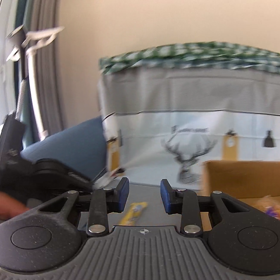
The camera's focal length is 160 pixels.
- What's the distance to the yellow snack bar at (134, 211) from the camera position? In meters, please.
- 0.339 m
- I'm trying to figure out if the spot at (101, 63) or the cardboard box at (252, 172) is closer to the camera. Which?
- the cardboard box at (252, 172)
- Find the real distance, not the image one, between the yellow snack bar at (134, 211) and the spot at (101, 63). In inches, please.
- 20.8 in
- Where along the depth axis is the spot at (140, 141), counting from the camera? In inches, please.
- 23.5 in
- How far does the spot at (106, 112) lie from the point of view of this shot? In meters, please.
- 0.560 m
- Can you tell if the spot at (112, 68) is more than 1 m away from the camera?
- nope
